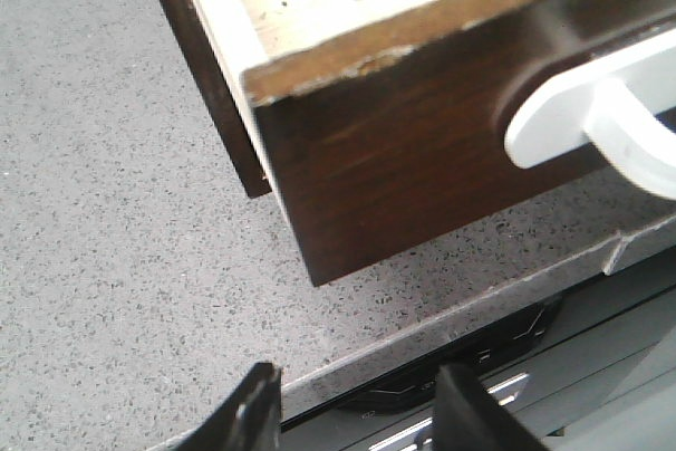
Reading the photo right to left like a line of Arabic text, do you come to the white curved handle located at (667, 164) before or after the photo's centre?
Before
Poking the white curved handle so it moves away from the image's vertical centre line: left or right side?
Left
